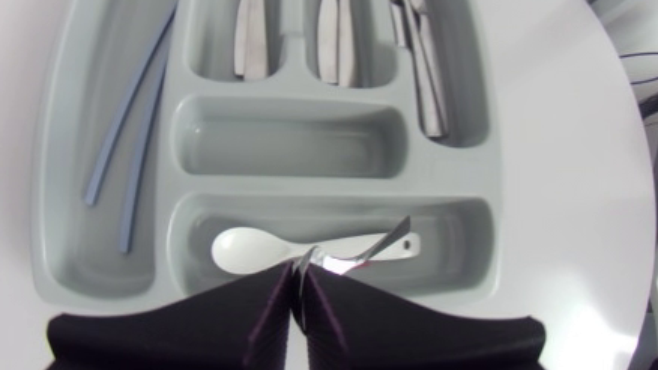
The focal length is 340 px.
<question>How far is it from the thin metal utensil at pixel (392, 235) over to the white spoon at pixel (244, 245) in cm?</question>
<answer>9.0 centimeters</answer>
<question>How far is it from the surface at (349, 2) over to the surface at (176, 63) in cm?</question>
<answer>14.4 centimeters</answer>
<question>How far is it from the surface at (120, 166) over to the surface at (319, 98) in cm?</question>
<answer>13.2 centimeters</answer>
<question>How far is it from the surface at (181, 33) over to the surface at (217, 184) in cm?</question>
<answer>8.7 centimeters</answer>
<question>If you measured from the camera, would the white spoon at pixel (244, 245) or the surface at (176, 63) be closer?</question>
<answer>the surface at (176, 63)</answer>
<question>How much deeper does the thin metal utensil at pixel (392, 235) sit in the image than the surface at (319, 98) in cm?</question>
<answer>3.3 centimeters</answer>
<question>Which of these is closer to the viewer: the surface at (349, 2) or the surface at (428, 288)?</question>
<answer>the surface at (428, 288)</answer>
